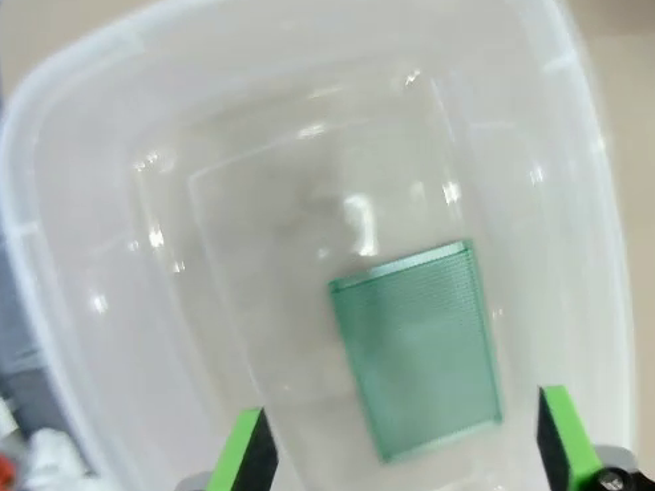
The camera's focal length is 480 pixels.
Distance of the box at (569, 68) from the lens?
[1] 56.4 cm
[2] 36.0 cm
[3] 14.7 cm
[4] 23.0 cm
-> 3
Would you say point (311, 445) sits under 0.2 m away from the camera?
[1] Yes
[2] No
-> 2
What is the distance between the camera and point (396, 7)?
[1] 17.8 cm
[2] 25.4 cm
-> 1
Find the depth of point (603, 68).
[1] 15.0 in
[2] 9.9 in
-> 2
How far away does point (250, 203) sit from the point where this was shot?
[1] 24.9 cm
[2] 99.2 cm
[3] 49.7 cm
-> 1
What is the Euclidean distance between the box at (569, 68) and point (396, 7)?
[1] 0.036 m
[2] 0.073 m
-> 2
